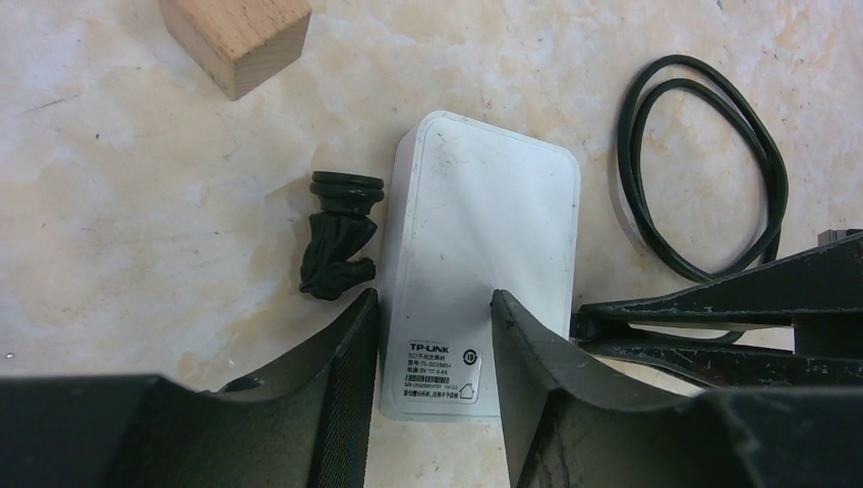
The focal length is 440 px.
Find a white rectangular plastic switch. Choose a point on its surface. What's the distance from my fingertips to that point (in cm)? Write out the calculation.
Where the fingertips would meet: pixel (438, 301), depth: about 14.9 cm
White rectangular plastic switch: pixel (486, 183), depth: about 15.2 cm
Forward = object depth - fingertip depth = 15.2 - 14.9 = 0.3 cm
Right of the fingertips: about 1.7 cm
Down from the fingertips: about -4.0 cm
Straight-line distance = sqrt(forward^2 + right^2 + down^2) = sqrt(0.3^2 + 1.7^2 + (-4.0)^2) = 4.4 cm
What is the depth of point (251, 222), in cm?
14.3
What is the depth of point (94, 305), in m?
0.12
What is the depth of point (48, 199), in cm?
12.2
